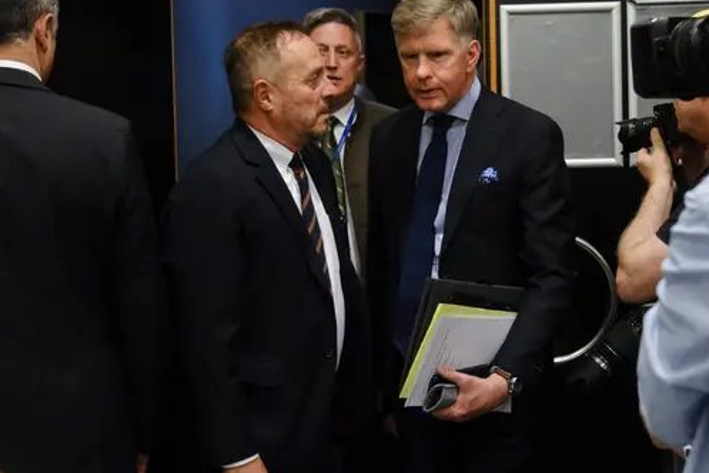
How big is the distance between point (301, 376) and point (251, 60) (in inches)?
28.1

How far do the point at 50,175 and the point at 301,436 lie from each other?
794 millimetres

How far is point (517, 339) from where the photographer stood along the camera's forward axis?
250cm

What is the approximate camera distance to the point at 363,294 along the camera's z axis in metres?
2.60

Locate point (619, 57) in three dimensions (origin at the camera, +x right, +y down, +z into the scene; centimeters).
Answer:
(74, -50, 323)

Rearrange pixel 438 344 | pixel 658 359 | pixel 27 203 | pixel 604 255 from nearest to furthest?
pixel 658 359 < pixel 27 203 < pixel 438 344 < pixel 604 255

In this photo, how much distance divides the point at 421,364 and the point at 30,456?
814 mm

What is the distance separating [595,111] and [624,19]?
266 millimetres

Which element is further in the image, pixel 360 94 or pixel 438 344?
pixel 360 94

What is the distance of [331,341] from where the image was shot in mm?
2478

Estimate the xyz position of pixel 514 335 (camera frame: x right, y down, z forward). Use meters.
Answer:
(0.35, 0.21, 2.50)

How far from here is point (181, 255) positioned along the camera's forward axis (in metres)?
2.40

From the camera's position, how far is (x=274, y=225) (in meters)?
2.43

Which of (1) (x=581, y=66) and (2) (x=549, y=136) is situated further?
(1) (x=581, y=66)

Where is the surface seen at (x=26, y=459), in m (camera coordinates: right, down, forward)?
(-0.59, 0.40, 2.07)

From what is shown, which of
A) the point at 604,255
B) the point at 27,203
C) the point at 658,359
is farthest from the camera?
the point at 604,255

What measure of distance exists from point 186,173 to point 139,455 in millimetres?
612

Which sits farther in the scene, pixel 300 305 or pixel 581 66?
pixel 581 66

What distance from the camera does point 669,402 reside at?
4.43 feet

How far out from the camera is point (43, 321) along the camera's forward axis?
81.2 inches

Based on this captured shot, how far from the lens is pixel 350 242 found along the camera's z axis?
2750mm

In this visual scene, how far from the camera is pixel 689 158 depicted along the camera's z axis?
2.61 metres

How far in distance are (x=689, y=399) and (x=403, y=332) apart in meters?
1.32
